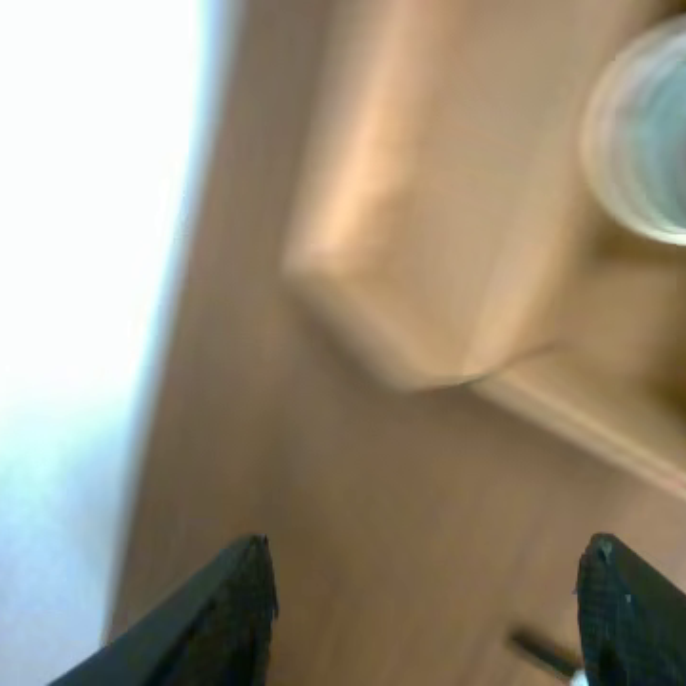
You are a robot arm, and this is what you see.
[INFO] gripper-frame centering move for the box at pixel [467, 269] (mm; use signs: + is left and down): (-21, 58)
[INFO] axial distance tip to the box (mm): 302
